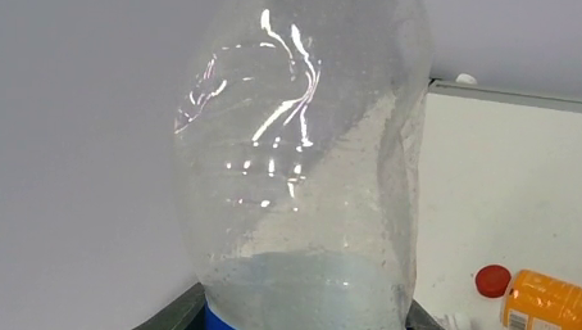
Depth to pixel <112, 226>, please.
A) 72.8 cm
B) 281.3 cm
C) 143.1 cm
A) 72.8 cm
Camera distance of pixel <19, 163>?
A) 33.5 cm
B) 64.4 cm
B) 64.4 cm
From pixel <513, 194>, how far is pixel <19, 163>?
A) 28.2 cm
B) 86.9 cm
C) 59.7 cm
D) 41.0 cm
C) 59.7 cm
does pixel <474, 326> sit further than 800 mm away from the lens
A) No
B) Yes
A) No
